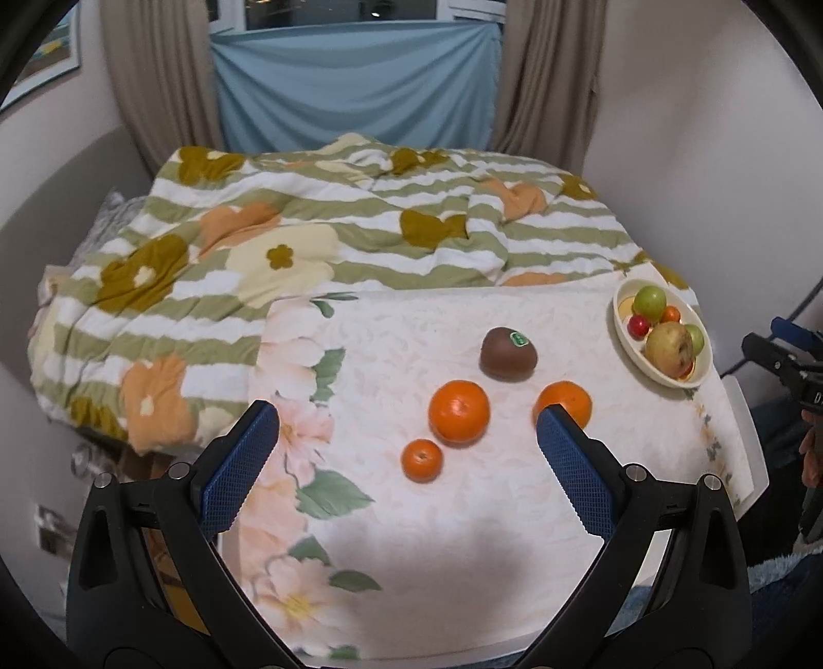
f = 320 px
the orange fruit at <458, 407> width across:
56 mm.
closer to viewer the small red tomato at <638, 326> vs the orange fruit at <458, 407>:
The orange fruit.
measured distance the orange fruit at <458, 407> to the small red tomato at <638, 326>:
288 mm.
